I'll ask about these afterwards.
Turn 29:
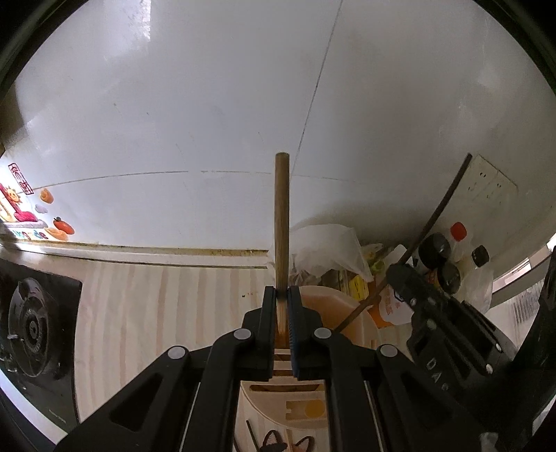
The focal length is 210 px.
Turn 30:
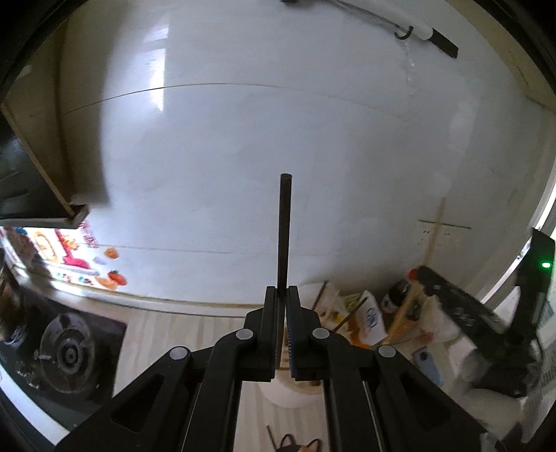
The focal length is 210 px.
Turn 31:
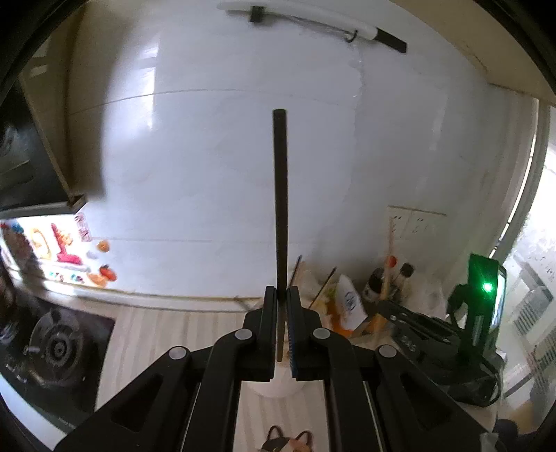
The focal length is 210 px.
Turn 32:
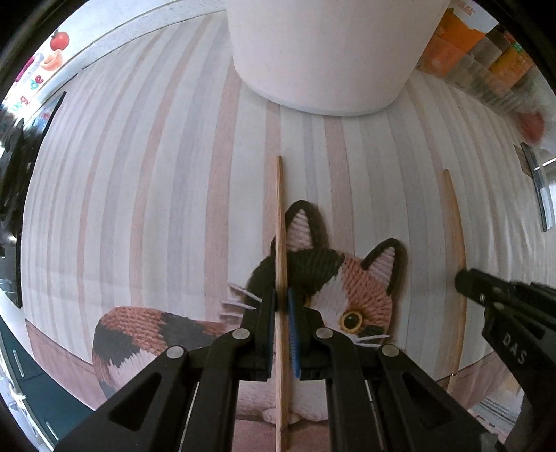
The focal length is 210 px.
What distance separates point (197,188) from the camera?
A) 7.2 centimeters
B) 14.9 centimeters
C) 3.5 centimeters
B
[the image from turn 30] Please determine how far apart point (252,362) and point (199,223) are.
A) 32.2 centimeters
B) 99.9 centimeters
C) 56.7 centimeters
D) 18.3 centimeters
A
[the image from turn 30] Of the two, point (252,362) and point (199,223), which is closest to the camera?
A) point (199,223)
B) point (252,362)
B
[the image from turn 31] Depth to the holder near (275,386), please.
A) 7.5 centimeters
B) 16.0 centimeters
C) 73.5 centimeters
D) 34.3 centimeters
D
